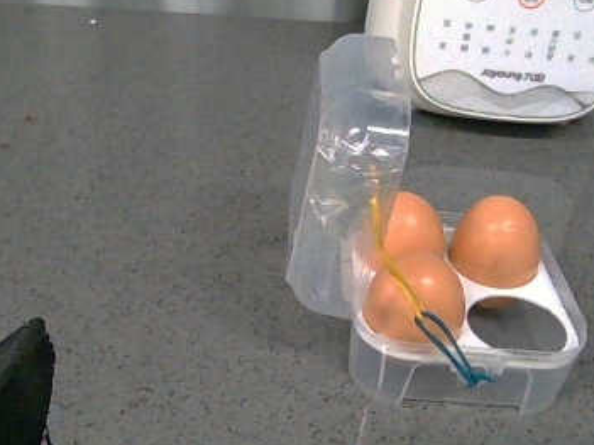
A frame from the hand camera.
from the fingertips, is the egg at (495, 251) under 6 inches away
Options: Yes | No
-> No
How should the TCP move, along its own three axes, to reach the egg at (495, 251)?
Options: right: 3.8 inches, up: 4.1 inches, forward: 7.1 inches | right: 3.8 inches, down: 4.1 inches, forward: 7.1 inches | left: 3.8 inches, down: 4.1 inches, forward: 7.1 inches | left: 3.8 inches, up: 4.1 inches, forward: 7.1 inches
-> right: 3.8 inches, down: 4.1 inches, forward: 7.1 inches
